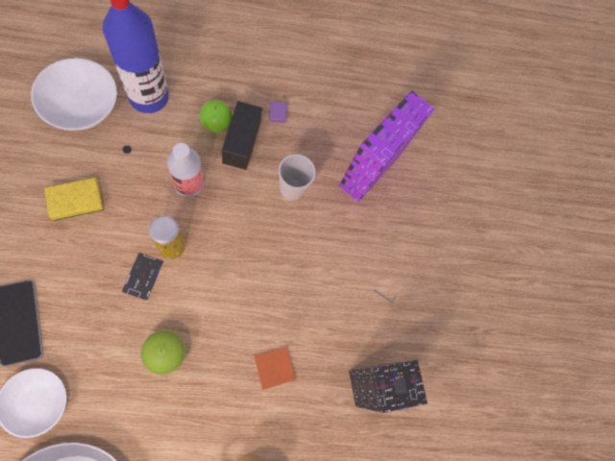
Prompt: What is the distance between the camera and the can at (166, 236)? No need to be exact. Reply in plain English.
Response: The z-distance from the camera to the can at (166, 236) is 911 millimeters.

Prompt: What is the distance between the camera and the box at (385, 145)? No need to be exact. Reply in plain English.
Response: The z-distance from the camera to the box at (385, 145) is 937 millimeters.

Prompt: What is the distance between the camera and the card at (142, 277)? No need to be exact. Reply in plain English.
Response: The z-distance from the camera to the card at (142, 277) is 1016 millimeters.

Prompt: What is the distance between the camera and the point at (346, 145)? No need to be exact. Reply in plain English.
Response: The z-distance from the camera to the point at (346, 145) is 1163 millimeters.

